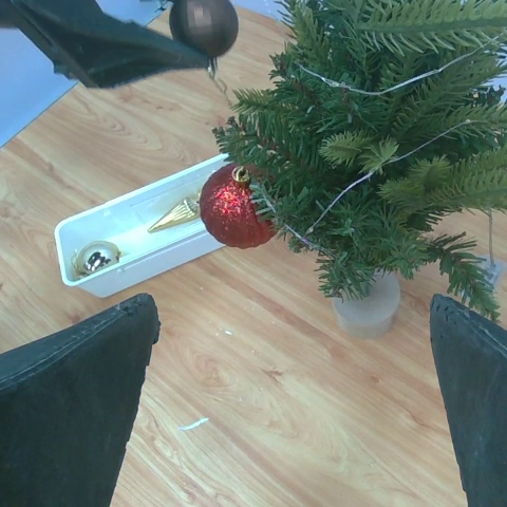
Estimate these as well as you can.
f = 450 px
Do you disagree or agree: the gripper isn't to the left of the red glitter ball at x=229, y=219 in the wrist camera image.
Answer: agree
Which of the brown faceted ball at x=202, y=20 or the red glitter ball at x=229, y=219 survives longer if the picture is cropped upward from its bottom?
Answer: the brown faceted ball
Sideways bump of the red glitter ball at x=229, y=219 with the gripper: leading edge is right or left, camera view?
Answer: left
